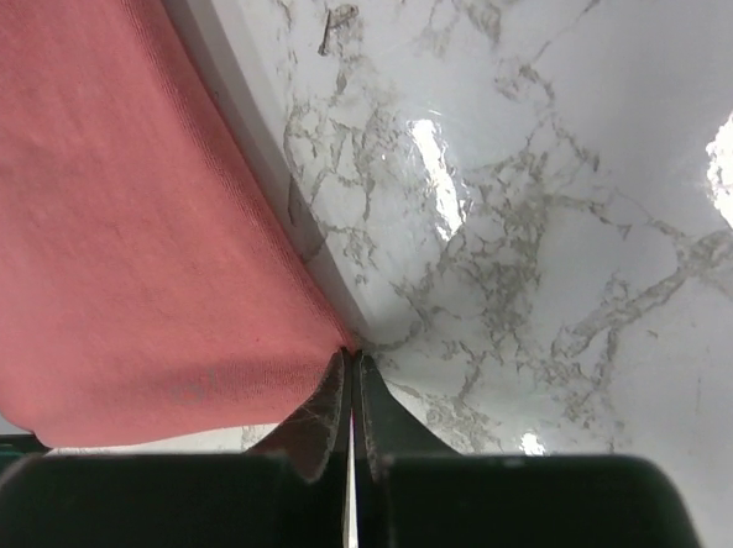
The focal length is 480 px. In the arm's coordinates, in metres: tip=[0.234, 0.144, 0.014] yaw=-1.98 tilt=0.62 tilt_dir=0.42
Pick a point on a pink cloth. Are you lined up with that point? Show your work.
Pink cloth: pixel (146, 305)
Where the gripper would land, going straight down: (355, 362)
Error right in the picture: about -0.085 m
Error up in the picture: about 0.002 m
Picture right, in the arm's axes = (cos(yaw), sin(yaw)) = (cos(-1.98), sin(-1.98)) = (-0.398, -0.917)
Picture up, in the arm's axes = (-sin(yaw), cos(yaw)) = (0.917, -0.398)
Move = error right * picture right + error up * picture up = -0.085 * (-0.398, -0.917) + 0.002 * (0.917, -0.398) = (0.036, 0.077) m
Goal = tip + move = (0.234, 0.144) + (0.036, 0.077) = (0.270, 0.221) m
Distance to move = sqrt(0.036^2 + 0.077^2) = 0.085 m
Lined up (within 0.02 m)? 0.085 >= 0.02, so no
